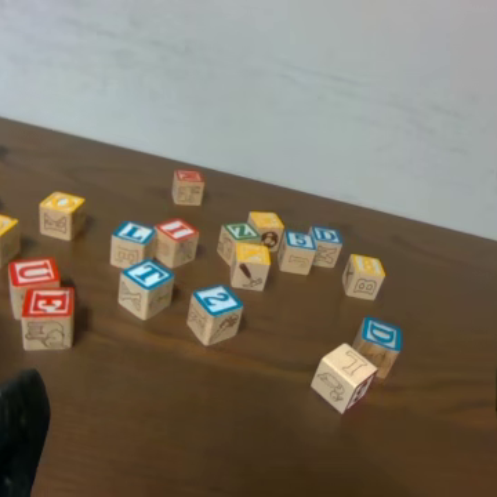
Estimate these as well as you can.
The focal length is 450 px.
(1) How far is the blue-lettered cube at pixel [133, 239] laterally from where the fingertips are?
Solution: Roughly 4.6 in left for the blue-lettered cube at pixel [133, 239].
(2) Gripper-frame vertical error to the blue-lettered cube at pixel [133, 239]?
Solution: The up/down offset of the blue-lettered cube at pixel [133, 239] from the tool axis, in the end effector's frame, is 3.2 in down.
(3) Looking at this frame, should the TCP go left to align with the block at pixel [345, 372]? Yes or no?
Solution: No.
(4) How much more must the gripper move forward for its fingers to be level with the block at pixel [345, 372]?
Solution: Around 6.8 in forward.
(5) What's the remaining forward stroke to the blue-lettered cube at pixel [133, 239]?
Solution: Something like 10.9 in.
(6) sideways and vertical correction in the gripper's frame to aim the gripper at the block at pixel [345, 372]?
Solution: To line the gripper up with the block at pixel [345, 372] in its own frame, it should move 2.0 in right and 5.3 in down.
